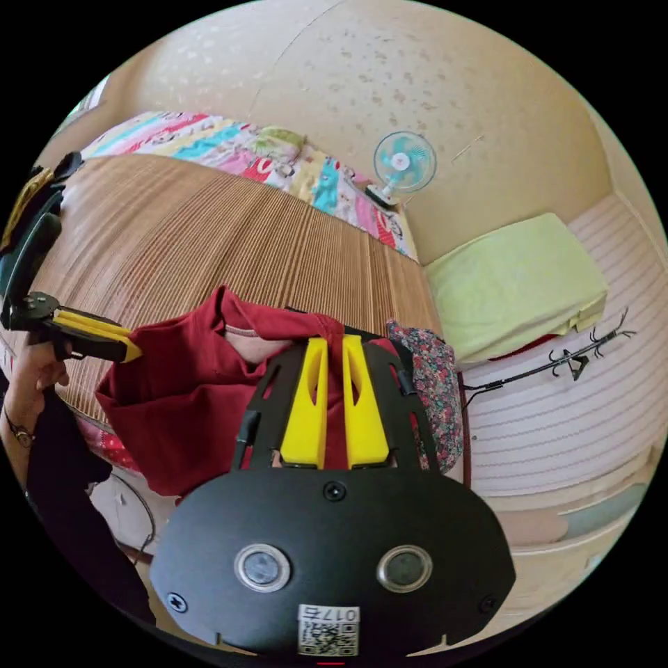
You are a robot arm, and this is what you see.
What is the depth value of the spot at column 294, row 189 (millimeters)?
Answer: 894 mm
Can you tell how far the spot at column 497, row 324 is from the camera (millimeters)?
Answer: 1540 mm
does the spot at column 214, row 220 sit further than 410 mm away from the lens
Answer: Yes
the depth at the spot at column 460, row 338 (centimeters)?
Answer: 182.5 cm
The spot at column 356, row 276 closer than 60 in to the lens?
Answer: Yes
